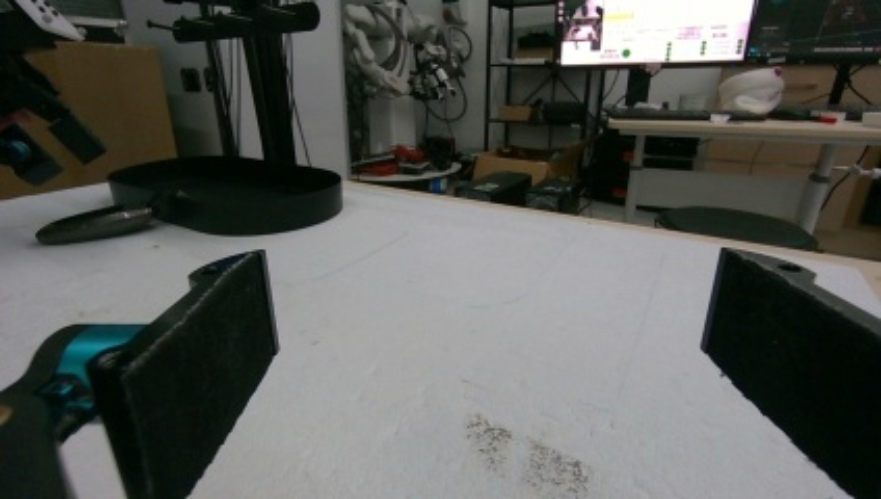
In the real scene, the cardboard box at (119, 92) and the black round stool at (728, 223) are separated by 162.0 centimeters, point to point.
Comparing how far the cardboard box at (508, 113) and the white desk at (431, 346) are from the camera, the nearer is the white desk.
